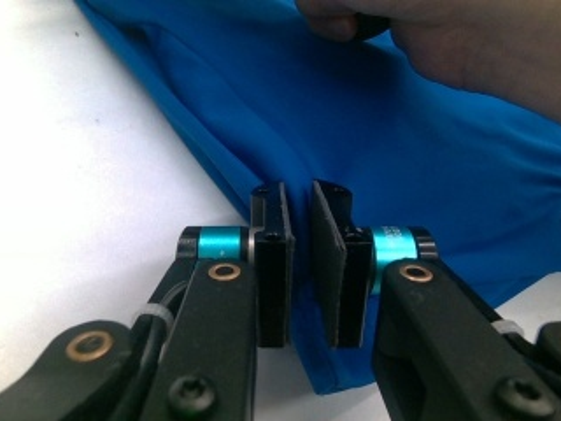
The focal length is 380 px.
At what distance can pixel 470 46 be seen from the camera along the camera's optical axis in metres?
0.13

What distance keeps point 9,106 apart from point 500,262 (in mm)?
182

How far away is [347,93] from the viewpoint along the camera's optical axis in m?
0.16

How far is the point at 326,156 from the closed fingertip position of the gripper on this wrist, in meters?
0.03

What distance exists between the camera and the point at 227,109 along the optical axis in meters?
0.12

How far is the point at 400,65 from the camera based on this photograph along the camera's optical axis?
0.18 metres

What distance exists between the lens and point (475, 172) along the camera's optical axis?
160 mm

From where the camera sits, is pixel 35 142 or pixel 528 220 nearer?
pixel 35 142

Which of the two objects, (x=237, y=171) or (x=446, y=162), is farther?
(x=446, y=162)

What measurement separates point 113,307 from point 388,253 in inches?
2.77

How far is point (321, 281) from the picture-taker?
95 millimetres

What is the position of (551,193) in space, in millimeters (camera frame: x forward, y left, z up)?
(168, -117, 7)

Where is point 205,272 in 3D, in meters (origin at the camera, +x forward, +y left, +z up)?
(0.072, 0.014, -0.012)

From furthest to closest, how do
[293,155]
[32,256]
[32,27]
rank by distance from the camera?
1. [32,27]
2. [293,155]
3. [32,256]

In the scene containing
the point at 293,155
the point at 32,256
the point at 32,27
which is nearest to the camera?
the point at 32,256

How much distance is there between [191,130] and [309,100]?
2.26 inches

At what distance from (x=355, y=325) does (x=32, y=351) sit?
77 mm

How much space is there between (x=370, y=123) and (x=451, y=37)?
0.04 meters

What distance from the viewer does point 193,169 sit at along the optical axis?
0.358 feet

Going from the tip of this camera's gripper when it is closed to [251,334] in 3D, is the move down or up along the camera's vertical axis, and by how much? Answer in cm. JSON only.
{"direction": "down", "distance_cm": 1.7}

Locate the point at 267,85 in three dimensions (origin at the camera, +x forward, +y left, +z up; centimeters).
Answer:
(14.6, 0.5, 4.8)

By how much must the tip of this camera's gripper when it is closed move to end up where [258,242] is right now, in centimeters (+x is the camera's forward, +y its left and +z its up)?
(-3.3, 1.0, -0.5)

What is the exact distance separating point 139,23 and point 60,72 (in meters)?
0.04

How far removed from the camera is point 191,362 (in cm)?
5.2

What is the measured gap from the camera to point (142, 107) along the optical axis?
130 millimetres

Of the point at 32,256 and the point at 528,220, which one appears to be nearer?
the point at 32,256

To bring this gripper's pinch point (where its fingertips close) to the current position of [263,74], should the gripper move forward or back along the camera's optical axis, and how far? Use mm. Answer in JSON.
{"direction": "forward", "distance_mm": 38}
